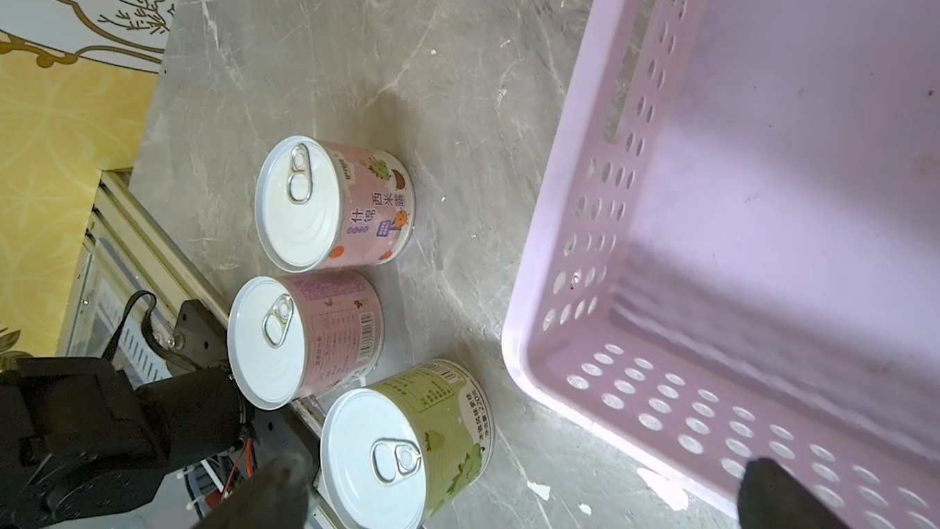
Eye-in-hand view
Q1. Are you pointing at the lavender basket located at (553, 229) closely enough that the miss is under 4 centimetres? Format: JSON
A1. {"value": true}

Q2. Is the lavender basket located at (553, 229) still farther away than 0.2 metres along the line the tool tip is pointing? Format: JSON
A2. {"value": false}

